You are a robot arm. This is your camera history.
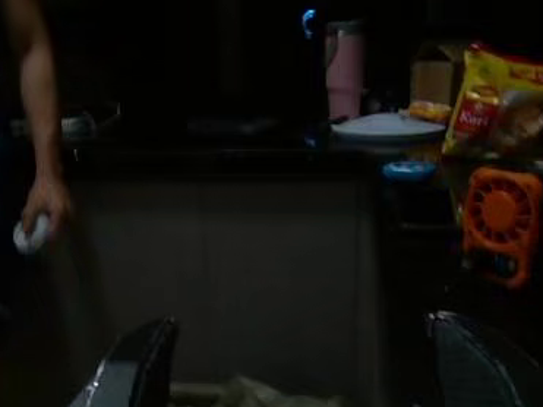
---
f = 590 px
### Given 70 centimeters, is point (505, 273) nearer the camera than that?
Yes

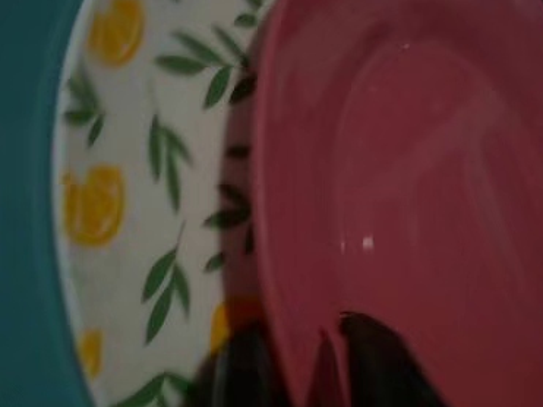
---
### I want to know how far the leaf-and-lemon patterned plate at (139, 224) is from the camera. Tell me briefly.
About 10.0 centimeters.

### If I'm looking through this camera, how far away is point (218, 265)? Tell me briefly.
I'd say 11.1 centimeters.

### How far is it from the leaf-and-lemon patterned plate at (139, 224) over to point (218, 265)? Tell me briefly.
Just about 1.8 centimeters.

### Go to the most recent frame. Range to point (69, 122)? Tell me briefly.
Close to 9.2 centimeters.

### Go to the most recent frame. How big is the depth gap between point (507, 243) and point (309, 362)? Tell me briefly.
by 8.7 centimeters

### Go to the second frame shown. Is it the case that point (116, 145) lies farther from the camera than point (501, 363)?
No

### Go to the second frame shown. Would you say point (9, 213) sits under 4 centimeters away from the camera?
No

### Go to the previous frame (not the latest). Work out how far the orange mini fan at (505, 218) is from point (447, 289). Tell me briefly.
Around 6.7 centimeters, point to point.

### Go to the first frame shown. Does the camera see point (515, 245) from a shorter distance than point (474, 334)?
No

